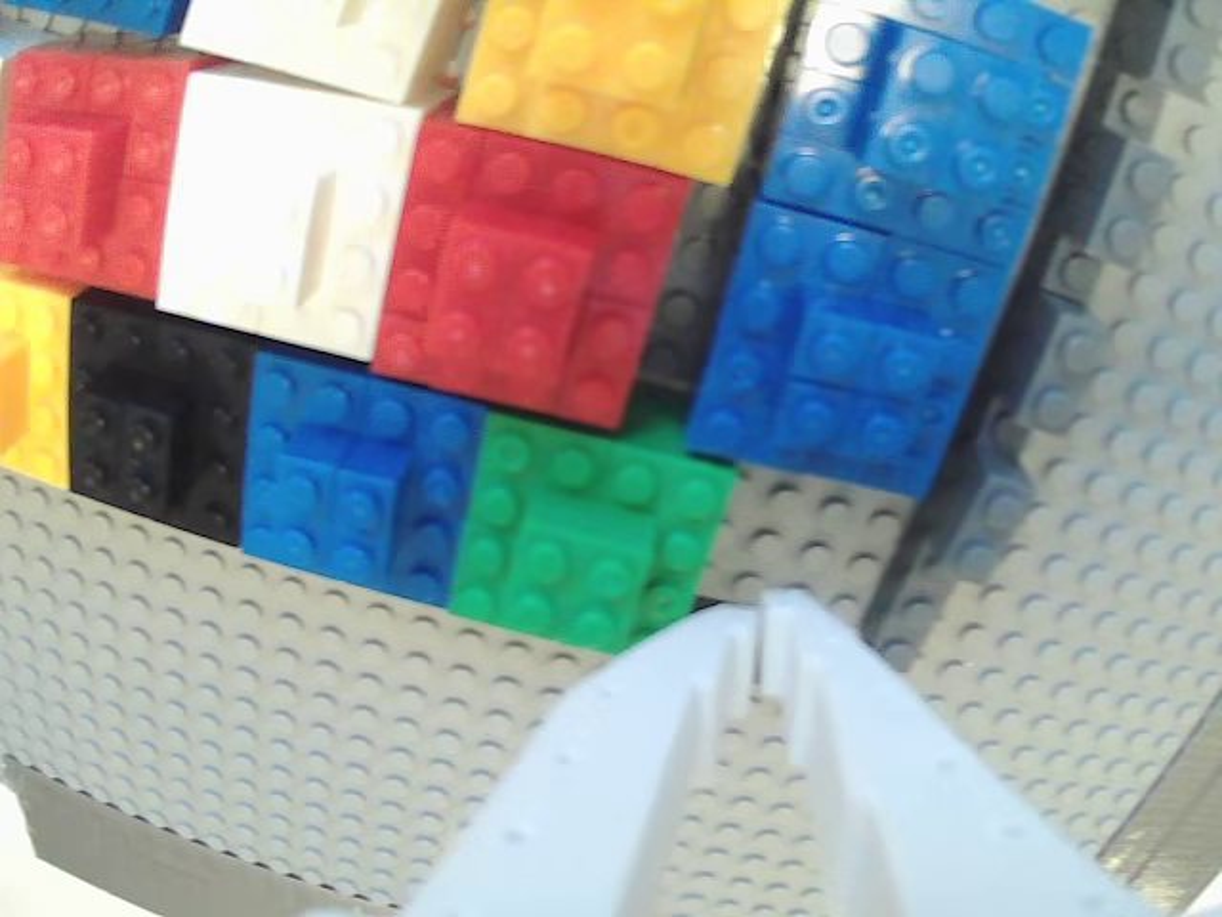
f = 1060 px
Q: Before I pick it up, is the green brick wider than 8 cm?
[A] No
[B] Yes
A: [A]
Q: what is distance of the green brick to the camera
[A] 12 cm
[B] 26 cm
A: [A]
